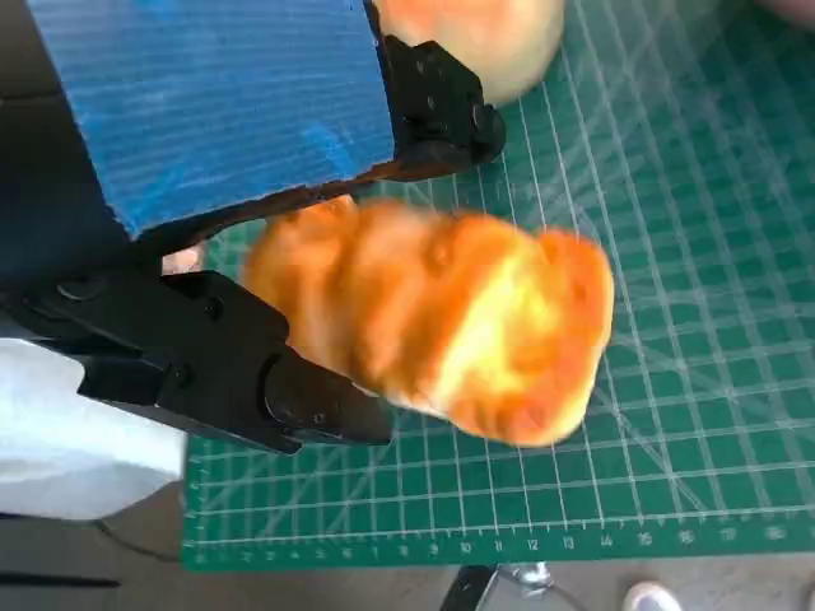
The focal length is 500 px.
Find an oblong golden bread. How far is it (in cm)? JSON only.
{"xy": [445, 326], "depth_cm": 12.2}
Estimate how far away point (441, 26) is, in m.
0.163
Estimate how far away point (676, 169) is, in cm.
15.4
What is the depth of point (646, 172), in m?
0.158
